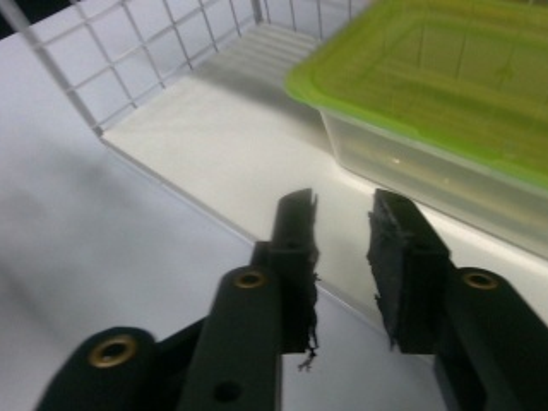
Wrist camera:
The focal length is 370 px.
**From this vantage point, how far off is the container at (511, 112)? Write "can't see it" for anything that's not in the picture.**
18.9 cm

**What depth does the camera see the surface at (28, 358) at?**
17.1 cm

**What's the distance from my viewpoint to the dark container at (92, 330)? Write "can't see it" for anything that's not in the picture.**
can't see it

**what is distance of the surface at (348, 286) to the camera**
14.9 cm

